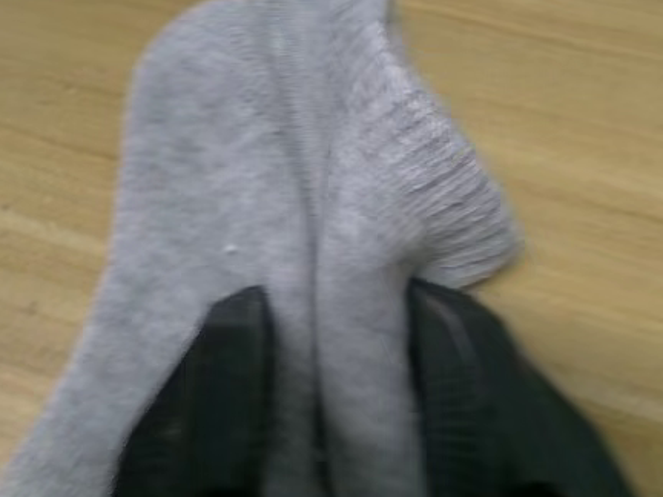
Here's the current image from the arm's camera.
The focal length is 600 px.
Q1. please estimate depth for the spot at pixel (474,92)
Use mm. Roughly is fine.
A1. 129 millimetres

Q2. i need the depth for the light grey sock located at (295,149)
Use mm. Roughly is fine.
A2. 110 millimetres

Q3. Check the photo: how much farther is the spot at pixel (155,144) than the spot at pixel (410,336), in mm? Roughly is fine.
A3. 27 millimetres

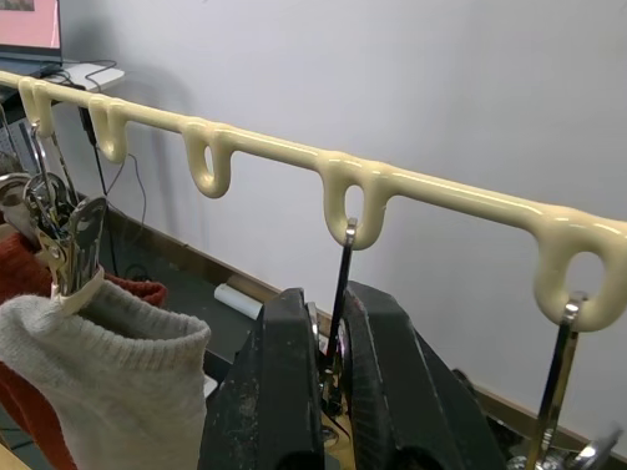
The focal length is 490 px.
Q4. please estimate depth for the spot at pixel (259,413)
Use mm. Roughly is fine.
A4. 63 millimetres

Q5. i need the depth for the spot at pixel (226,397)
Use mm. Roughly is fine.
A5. 69 millimetres

